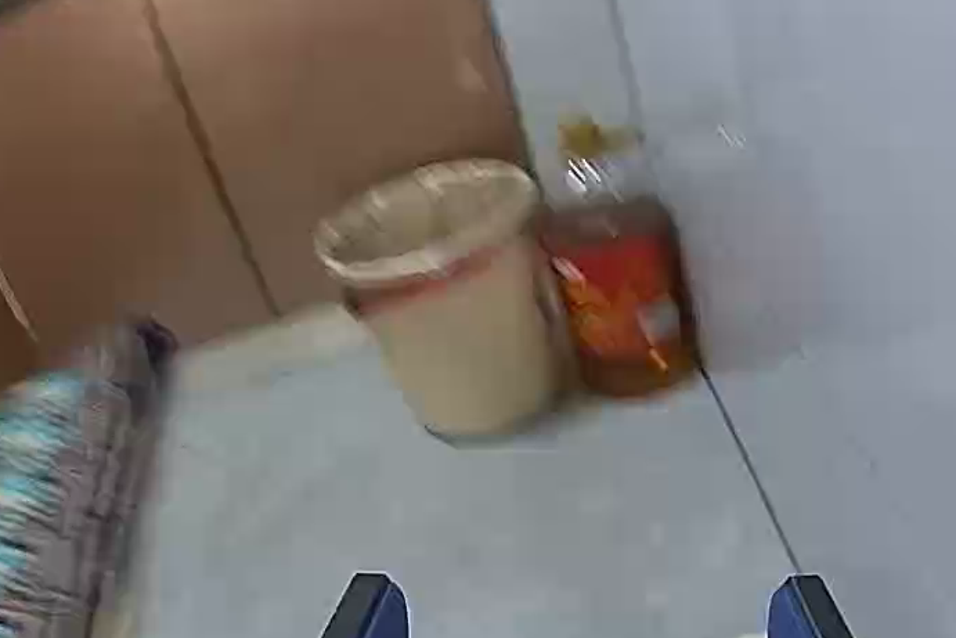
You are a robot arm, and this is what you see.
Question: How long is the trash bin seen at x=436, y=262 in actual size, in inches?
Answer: 14.5

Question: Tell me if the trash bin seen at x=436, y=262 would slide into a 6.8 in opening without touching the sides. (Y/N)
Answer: N

